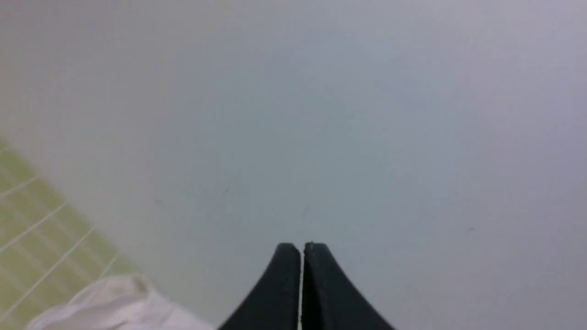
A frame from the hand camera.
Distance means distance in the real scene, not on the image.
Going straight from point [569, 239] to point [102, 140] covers 48.3 cm.
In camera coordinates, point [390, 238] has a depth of 43.6 cm.
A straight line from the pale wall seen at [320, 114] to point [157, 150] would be 16.8 cm long.
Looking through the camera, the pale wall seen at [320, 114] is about 39.2 cm away.
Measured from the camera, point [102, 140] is 42.0 cm away.
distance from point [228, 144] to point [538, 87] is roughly 28.8 cm
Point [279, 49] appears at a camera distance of 37.2 cm.
